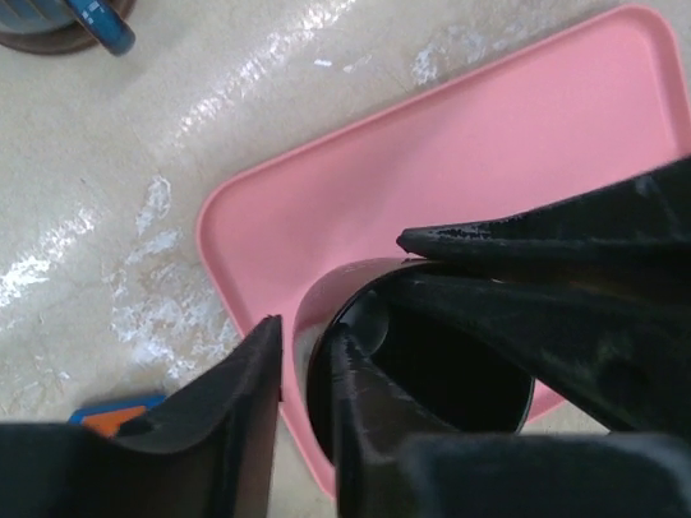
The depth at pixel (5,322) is 25.4 cm.
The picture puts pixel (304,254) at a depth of 28.3 cm.
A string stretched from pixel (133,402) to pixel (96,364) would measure 3.0 cm.
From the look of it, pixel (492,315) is 11.1 cm from the camera.
